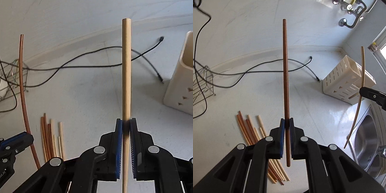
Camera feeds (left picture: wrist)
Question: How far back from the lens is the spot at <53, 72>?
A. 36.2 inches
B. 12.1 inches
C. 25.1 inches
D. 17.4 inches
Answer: D. 17.4 inches

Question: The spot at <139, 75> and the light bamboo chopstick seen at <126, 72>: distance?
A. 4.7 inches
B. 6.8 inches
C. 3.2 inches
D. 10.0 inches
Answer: D. 10.0 inches

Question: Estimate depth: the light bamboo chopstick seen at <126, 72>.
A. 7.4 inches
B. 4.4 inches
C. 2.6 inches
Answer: B. 4.4 inches

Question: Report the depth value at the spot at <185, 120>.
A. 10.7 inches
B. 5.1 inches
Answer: A. 10.7 inches

